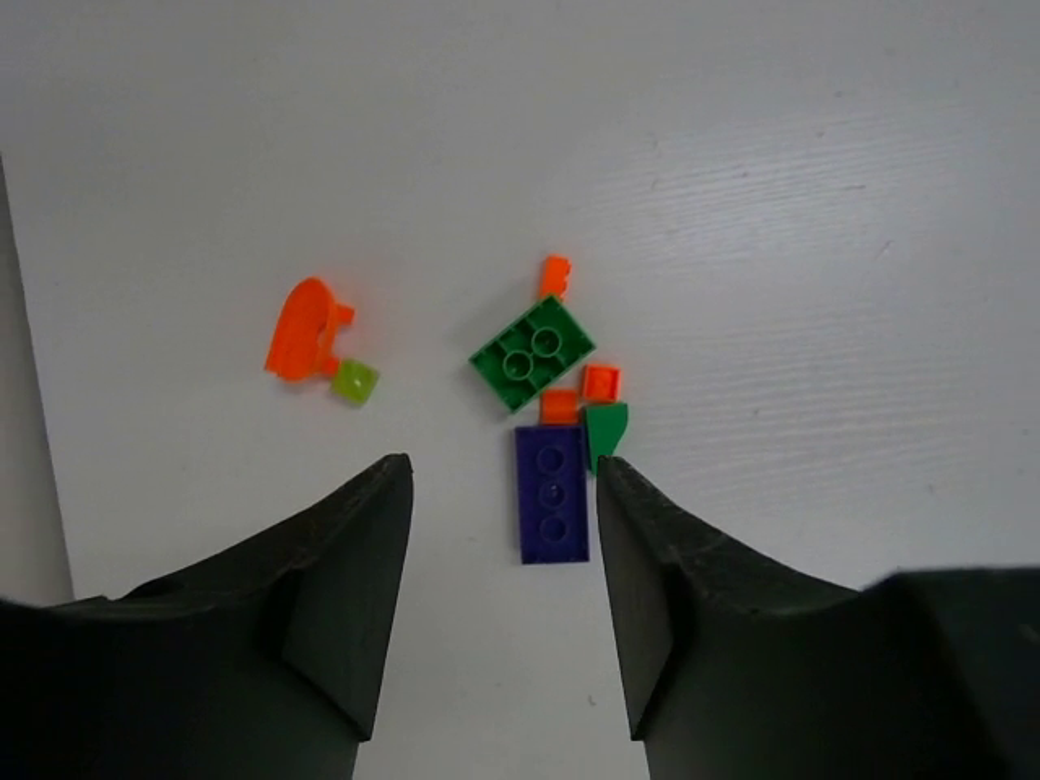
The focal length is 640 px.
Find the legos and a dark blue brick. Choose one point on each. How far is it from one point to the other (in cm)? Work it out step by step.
Legos: at (533, 355), depth ~ 28.7 cm
Dark blue brick: at (553, 493), depth ~ 29.5 cm
Offset in the image plane ~ 6.4 cm
Depth offset = 29.5 - 28.7 = 0.8 cm
Distance = sqrt(offset in the image plane**2 + depth offset**2) = sqrt(6.4**2 + 0.8**2) = 6.4 cm
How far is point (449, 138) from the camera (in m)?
0.30
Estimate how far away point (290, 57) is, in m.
0.30
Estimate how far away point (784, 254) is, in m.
0.30
